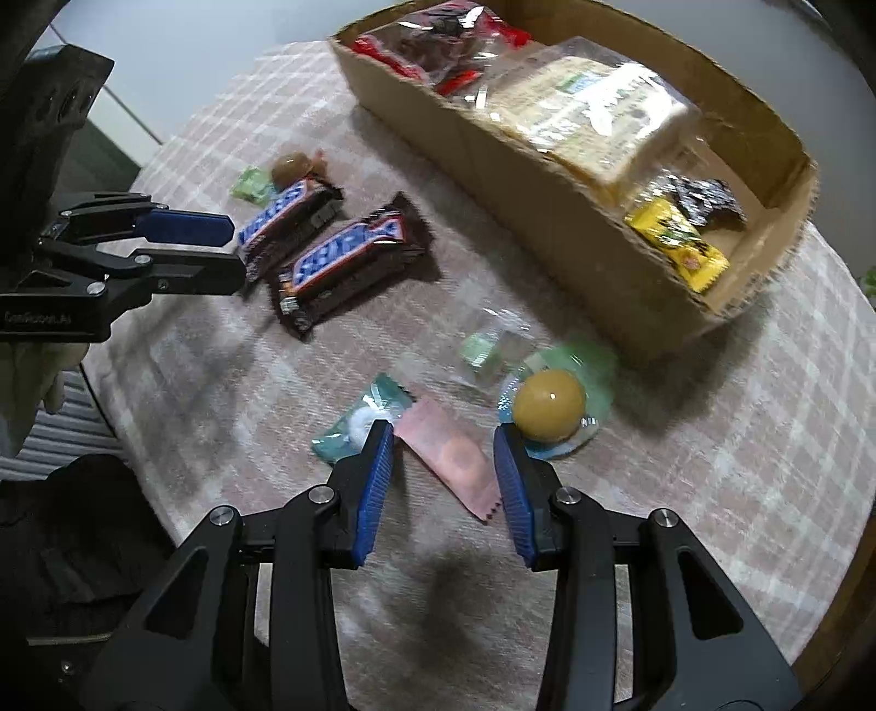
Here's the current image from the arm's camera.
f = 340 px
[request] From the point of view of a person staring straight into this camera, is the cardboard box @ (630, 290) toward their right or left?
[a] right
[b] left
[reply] b
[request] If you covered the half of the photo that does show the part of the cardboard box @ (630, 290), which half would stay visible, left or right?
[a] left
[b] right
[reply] a
